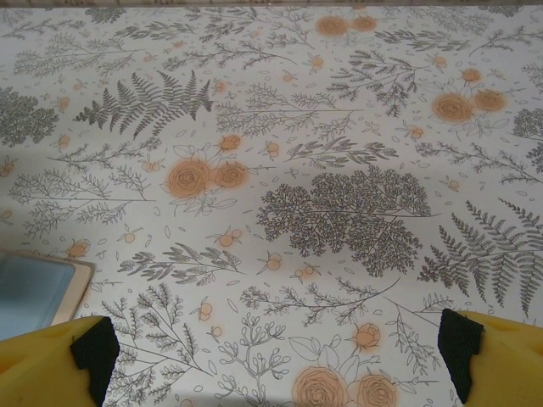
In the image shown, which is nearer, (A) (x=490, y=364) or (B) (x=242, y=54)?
(A) (x=490, y=364)

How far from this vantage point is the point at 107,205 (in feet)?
1.046

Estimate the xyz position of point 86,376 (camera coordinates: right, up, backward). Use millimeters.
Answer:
(-46, -43, -80)

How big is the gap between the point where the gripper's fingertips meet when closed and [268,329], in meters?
0.179

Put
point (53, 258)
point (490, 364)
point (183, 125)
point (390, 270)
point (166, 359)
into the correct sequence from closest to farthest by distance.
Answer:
point (490, 364), point (166, 359), point (390, 270), point (53, 258), point (183, 125)

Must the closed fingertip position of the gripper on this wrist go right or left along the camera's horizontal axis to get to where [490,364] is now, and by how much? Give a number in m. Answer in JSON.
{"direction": "right", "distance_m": 0.048}

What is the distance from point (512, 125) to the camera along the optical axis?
13.10 inches

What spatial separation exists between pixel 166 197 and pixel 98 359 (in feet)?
0.801

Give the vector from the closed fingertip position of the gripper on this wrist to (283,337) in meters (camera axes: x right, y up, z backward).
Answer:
(0.006, -0.069, -0.164)

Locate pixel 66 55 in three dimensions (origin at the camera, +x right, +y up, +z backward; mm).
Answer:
(-266, 189, -419)

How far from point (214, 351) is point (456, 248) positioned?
21.7cm

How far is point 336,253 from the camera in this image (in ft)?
0.934

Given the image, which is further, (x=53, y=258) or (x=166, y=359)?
(x=53, y=258)

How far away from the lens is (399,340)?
0.825ft

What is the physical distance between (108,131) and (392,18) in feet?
1.212

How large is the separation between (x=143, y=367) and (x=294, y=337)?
0.390 feet

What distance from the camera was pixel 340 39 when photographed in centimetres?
40.2

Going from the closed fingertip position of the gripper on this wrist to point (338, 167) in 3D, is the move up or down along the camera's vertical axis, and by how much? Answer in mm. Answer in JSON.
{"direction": "up", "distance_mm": 70}

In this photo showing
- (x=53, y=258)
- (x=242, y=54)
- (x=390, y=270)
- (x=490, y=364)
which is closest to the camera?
(x=490, y=364)

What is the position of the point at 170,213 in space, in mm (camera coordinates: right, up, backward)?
(-97, -9, -311)

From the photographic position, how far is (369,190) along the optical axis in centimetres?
31.0

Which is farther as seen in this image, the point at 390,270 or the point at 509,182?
the point at 509,182

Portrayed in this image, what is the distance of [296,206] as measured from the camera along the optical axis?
0.307 metres

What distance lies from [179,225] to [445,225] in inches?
9.40

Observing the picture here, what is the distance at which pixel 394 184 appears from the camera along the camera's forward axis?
0.311m

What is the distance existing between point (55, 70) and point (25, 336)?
438mm

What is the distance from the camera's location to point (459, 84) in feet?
1.184
